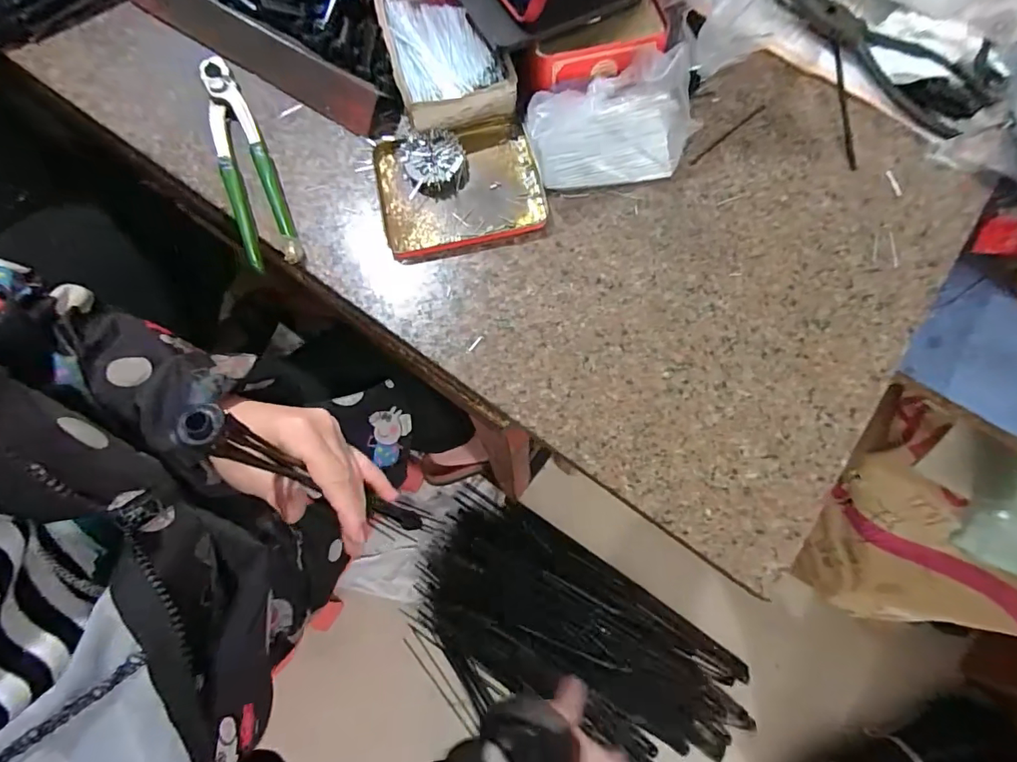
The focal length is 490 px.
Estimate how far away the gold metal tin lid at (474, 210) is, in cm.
37.3
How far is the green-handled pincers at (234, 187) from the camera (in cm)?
38.7
